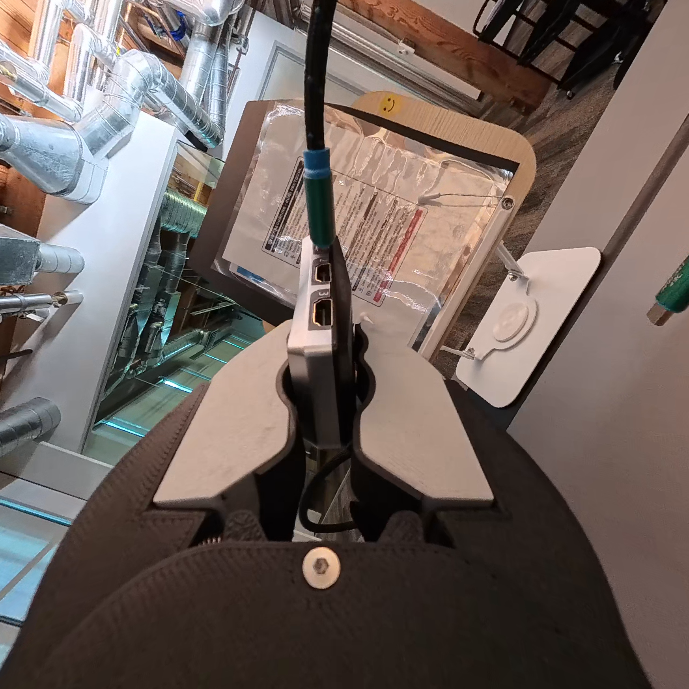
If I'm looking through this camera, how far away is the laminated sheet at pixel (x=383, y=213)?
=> 38.8 cm
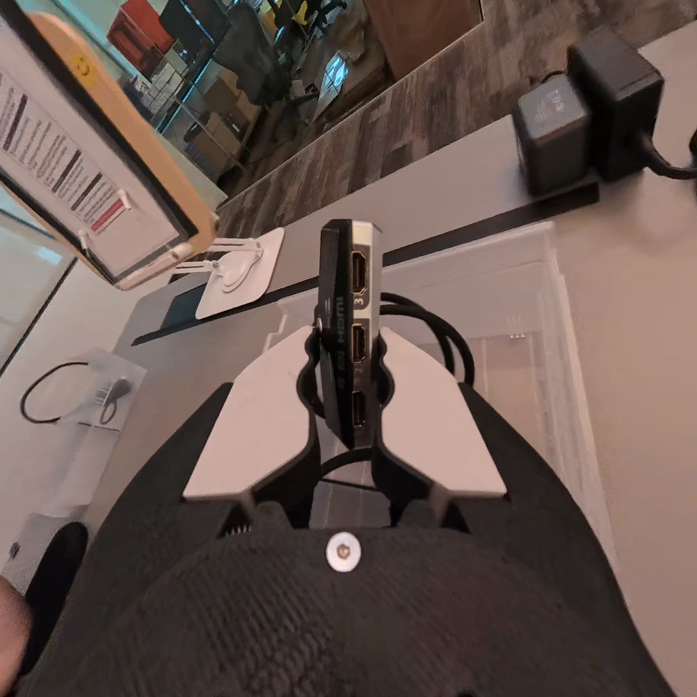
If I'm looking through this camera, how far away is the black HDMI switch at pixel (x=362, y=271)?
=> 11.0 cm
